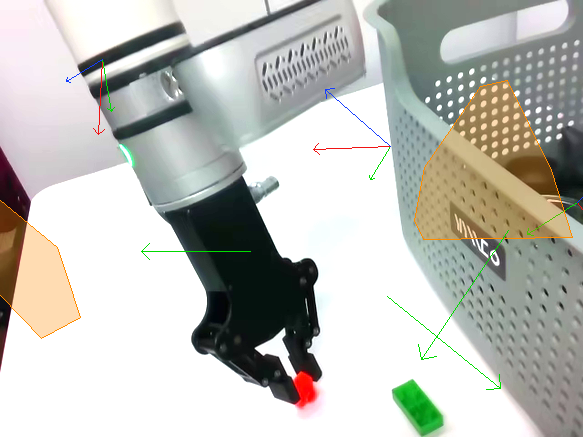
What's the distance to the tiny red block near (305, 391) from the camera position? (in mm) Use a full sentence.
Measured from the camera, the tiny red block near (305, 391) is 353mm away.
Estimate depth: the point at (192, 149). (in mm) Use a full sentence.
Relative to the camera, the point at (192, 149) sits at a depth of 259mm.
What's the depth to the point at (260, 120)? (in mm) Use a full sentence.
The distance between the camera and the point at (260, 120) comes out to 250mm.
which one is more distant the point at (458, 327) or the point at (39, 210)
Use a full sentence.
Of the pair the point at (458, 327) and the point at (39, 210), the one farther out is the point at (39, 210).
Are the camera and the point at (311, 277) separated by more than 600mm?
nope
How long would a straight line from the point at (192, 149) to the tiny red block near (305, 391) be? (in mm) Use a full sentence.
Measured point to point, the point at (192, 149) and the tiny red block near (305, 391) are 179mm apart.
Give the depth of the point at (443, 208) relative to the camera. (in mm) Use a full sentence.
The depth of the point at (443, 208) is 337mm.
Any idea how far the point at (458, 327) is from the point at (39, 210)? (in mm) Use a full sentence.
A straight line from the point at (458, 327) to the point at (39, 210) would be 487mm long.
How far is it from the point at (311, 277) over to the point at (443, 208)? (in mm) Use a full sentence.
The point at (311, 277) and the point at (443, 208) sit about 90mm from each other.
